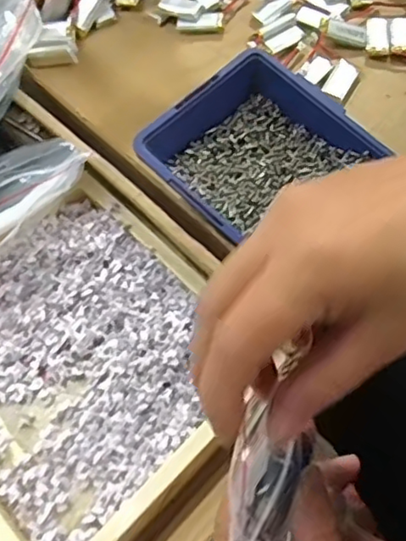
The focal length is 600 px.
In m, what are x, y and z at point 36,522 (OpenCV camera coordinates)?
(-0.084, 0.128, 0.354)

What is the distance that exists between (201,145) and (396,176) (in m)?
0.231

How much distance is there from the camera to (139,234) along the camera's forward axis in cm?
40.7

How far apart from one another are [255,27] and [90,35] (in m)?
0.145

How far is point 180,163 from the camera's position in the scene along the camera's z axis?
0.408 meters

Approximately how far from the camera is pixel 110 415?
1.215ft

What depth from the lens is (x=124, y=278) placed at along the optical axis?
1.301 ft

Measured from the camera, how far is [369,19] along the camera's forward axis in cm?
50.2

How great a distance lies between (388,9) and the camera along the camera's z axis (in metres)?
0.499

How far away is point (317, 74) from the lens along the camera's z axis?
1.547ft

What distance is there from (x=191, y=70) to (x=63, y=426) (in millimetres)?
295

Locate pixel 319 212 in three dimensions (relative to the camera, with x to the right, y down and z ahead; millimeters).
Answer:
(39, -20, 197)

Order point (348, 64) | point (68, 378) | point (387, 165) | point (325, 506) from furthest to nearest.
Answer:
point (348, 64) → point (68, 378) → point (325, 506) → point (387, 165)

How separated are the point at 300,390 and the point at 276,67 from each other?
0.268 m

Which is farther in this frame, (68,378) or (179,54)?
(179,54)

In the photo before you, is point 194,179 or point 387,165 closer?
point 387,165

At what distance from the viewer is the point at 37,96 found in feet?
1.436

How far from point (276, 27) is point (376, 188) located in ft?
1.126

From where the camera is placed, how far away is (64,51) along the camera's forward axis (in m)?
0.501

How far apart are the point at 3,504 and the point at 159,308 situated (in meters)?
0.127

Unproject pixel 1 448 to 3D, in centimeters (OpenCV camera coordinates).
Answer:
(-10.9, 9.5, 37.4)

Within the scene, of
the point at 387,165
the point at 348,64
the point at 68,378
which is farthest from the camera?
the point at 348,64
